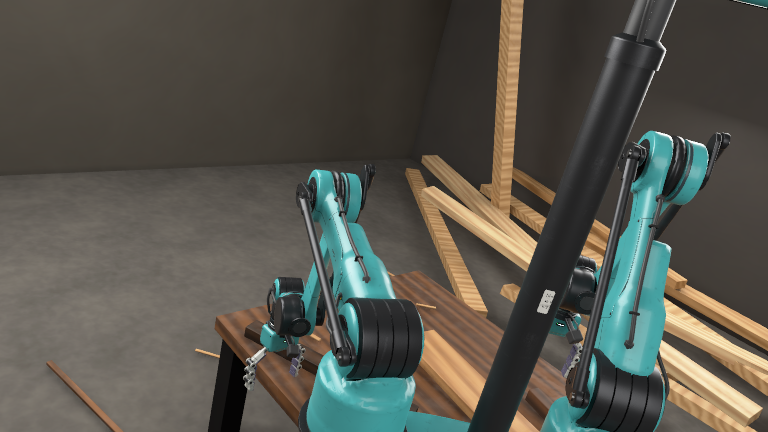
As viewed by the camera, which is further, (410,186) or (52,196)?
(410,186)

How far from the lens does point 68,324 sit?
7.128ft

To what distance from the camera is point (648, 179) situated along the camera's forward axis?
0.891 metres

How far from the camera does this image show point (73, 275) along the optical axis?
245.3cm

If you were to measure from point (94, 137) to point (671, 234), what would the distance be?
3409mm

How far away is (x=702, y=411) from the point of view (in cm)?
233.9

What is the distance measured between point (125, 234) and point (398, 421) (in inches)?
93.26

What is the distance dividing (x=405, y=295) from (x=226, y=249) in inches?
47.89

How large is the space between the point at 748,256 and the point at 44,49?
3.881 m

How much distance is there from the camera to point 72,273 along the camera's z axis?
2.464 metres

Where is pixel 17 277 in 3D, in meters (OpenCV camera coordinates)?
(-1.444, 0.242, 2.353)

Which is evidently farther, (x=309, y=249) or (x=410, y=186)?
(x=410, y=186)

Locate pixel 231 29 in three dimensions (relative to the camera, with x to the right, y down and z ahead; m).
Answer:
(-0.912, -1.115, 3.573)

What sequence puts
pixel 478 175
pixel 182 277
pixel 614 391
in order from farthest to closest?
pixel 478 175
pixel 182 277
pixel 614 391

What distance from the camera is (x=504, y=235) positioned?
3.137 m

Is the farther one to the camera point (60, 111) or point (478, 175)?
point (478, 175)

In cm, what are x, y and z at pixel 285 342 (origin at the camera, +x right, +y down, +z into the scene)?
(-23.4, 30.1, 142.0)

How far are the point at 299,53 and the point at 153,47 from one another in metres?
0.974

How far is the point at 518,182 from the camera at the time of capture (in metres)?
4.377

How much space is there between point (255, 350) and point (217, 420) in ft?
1.131

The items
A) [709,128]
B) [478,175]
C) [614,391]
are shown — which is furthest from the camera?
[478,175]

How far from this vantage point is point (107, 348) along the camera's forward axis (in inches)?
82.93

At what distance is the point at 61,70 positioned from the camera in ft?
10.057
